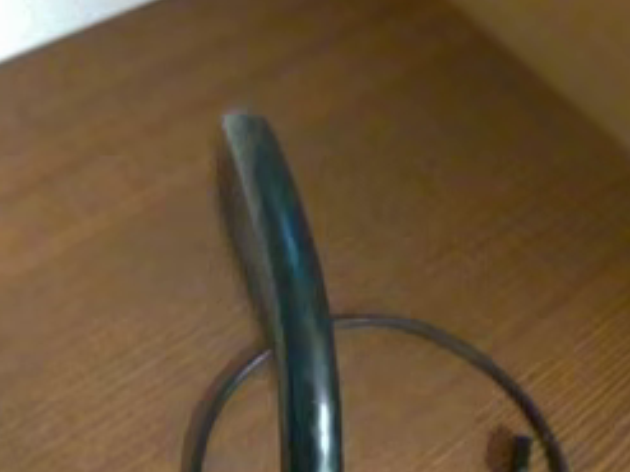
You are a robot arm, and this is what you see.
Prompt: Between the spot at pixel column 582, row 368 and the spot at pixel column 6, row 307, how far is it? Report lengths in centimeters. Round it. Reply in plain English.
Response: ~31 centimetres

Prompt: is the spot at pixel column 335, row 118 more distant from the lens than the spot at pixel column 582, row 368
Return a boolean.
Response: true

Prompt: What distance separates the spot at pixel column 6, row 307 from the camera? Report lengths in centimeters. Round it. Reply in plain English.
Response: Close to 43 centimetres.

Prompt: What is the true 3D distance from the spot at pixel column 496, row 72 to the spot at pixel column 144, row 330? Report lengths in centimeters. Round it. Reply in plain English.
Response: Around 31 centimetres.

